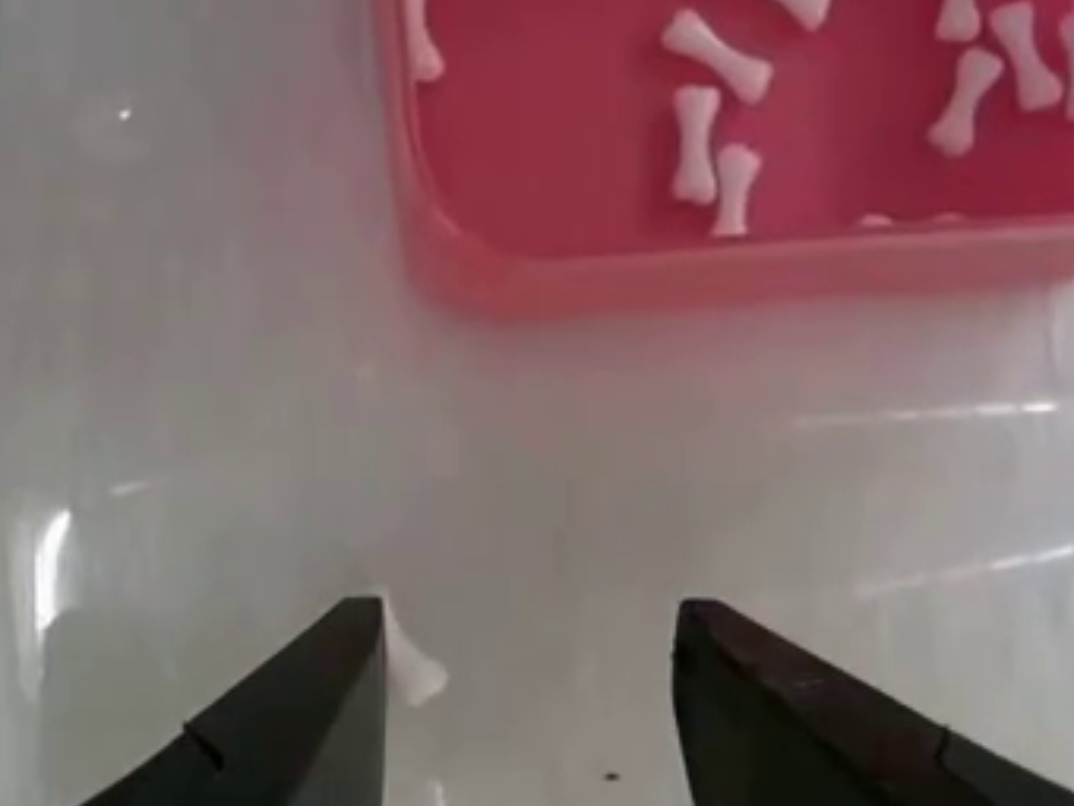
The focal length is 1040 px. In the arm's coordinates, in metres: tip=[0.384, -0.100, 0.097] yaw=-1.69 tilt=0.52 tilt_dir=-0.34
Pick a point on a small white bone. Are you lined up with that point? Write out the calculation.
Small white bone: at (693, 42)
Where the gripper would land: (449, 651)
Error right in the picture ≈ 0.049 m
Error up in the picture ≈ 0.128 m
Picture right, in the arm's axes = (cos(yaw), sin(yaw)) = (cos(-1.69), sin(-1.69)) = (-0.119, -0.993)
Picture up, in the arm's axes = (-sin(yaw), cos(yaw)) = (0.993, -0.119)
Move = error right × picture right + error up × picture up = 0.049 × (-0.119, -0.993) + 0.128 × (0.993, -0.119) = (0.121, -0.064) m
New position = tip + move = (0.384, -0.100) + (0.121, -0.064) = (0.505, -0.164) m
Length of the move = √(0.121² + (-0.064)²) = 0.137 m
Lined up (within 0.02 m)? 0.137 ≥ 0.02, so no
